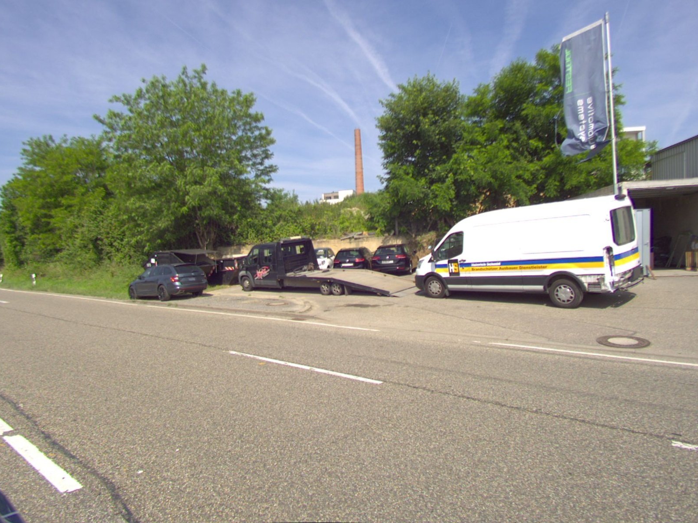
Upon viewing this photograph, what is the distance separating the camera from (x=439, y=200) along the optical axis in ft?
73.9

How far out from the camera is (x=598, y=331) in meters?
8.47

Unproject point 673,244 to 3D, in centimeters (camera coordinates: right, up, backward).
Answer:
(1165, 61, -1653)

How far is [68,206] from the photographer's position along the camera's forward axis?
117 feet

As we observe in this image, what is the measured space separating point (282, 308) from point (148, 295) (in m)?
7.93

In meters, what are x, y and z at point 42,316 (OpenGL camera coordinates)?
(-9.59, -1.68, -13.01)

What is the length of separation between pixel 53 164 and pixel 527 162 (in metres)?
35.3

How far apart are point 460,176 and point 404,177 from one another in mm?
2851

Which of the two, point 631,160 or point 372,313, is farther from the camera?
point 631,160

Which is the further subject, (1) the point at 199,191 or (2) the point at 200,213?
(2) the point at 200,213

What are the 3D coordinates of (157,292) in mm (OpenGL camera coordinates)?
(-7935, -1242, -17527)

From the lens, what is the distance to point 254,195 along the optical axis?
1091 inches

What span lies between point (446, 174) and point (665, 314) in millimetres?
15319

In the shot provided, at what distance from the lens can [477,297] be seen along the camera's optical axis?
42.7 feet

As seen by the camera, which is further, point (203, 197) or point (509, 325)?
point (203, 197)

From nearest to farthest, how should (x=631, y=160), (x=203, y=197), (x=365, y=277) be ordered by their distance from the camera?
(x=365, y=277)
(x=631, y=160)
(x=203, y=197)

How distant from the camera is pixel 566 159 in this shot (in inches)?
830

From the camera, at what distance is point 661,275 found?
13.2 m

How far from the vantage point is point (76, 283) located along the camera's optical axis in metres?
27.8

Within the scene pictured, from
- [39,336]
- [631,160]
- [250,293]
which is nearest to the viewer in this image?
[39,336]

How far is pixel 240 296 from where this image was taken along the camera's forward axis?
17.3 metres

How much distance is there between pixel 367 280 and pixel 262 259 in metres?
4.92

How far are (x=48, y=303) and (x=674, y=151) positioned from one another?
26957 millimetres
